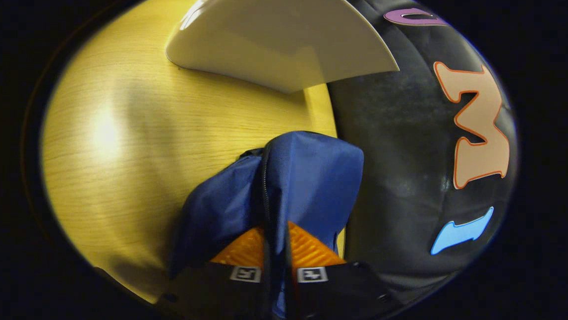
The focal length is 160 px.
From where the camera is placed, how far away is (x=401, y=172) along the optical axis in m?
0.35

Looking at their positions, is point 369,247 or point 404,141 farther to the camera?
point 369,247

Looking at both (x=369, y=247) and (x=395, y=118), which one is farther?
(x=369, y=247)

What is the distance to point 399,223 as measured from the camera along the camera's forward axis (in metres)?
0.35

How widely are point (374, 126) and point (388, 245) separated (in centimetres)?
44.0

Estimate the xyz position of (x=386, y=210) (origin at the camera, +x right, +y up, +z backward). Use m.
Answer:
(0.308, -0.170, -0.379)

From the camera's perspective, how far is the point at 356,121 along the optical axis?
425mm

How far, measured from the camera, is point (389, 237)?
369mm

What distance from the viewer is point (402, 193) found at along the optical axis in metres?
0.34

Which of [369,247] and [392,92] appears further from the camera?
[369,247]

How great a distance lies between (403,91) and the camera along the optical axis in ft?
0.98

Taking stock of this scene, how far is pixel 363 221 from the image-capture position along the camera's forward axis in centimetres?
44.1

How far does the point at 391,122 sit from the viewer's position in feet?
1.14

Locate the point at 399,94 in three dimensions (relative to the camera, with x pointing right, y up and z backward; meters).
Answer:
(0.315, 0.199, -0.310)

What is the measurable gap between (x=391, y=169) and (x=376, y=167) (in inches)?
1.77

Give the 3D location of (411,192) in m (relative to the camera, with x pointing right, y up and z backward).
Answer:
(0.354, -0.102, -0.325)

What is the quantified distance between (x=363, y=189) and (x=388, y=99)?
0.31 m

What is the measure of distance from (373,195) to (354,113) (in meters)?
0.28

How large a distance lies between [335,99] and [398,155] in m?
0.28

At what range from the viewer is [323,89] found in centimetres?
43.9

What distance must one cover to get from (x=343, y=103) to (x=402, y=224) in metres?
0.47
